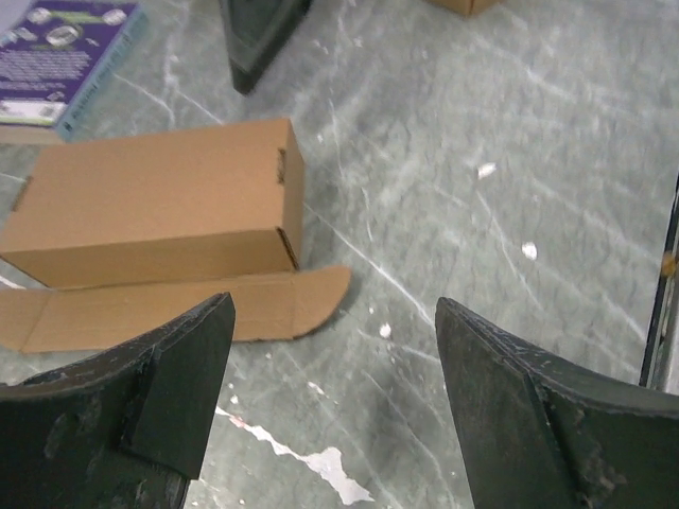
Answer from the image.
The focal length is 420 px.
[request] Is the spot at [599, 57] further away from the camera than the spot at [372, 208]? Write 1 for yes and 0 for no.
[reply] 1
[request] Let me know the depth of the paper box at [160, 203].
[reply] roughly 252 mm
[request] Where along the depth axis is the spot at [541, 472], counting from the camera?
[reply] roughly 75 mm
